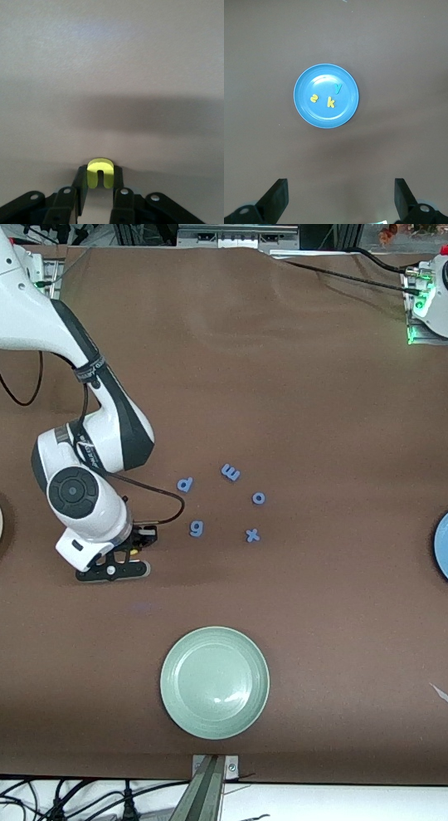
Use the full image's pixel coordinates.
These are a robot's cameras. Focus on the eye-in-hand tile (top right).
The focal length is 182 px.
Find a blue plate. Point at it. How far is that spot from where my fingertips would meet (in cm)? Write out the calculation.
Where the fingertips would meet: pixel (342, 182), depth ≈ 16.4 cm
Blue plate: pixel (307, 81), depth ≈ 55.6 cm
Ahead = object depth - fingertip depth = 55.6 - 16.4 = 39.2 cm
Right of the fingertips ≈ -13.0 cm
Down from the fingertips ≈ -16.1 cm
Straight-line distance = √(ahead² + right² + down²) = √(39.2² + (-13.0)² + (-16.1)²) = 44.3 cm
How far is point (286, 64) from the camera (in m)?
0.554
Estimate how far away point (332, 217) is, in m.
0.657
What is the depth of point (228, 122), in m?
0.583
